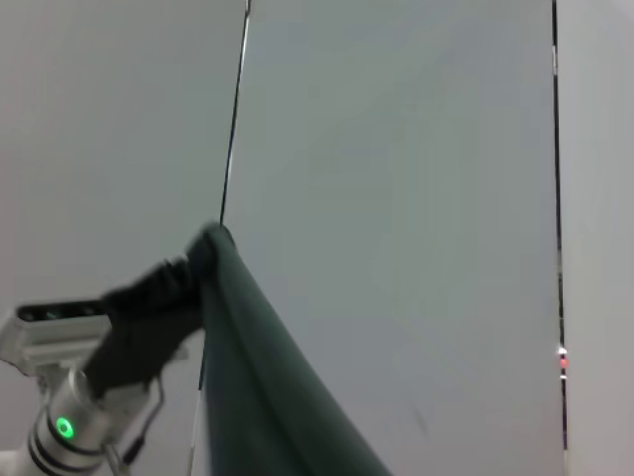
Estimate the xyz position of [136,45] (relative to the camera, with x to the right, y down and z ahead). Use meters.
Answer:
(-0.196, -0.209, 0.864)

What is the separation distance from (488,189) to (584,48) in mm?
198

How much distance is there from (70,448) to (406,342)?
40.4cm

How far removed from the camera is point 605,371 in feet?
2.712

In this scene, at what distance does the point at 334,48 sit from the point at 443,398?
408 millimetres

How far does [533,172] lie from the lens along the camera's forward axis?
0.925 metres

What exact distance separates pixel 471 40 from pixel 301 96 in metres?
0.225

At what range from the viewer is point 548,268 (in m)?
0.904

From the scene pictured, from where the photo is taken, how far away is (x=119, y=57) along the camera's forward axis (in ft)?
2.813

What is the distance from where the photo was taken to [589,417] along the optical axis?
2.765ft

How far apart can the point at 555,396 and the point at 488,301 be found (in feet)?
0.403

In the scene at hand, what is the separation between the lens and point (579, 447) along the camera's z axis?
0.850 m

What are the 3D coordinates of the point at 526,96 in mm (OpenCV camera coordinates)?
(248, -168, 945)

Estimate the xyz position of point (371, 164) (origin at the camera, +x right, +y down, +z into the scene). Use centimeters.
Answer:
(6.0, -8.3, 88.8)

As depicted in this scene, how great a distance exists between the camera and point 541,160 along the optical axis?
0.930m

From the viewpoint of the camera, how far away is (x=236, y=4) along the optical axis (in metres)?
0.898

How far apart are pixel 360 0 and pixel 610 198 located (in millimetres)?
360

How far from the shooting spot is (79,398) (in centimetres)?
53.2
